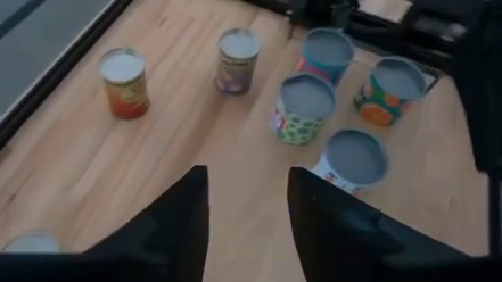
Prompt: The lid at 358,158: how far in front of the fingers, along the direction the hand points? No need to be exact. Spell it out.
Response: twenty-four centimetres

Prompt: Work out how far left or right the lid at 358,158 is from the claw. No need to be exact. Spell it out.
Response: right: thirteen centimetres

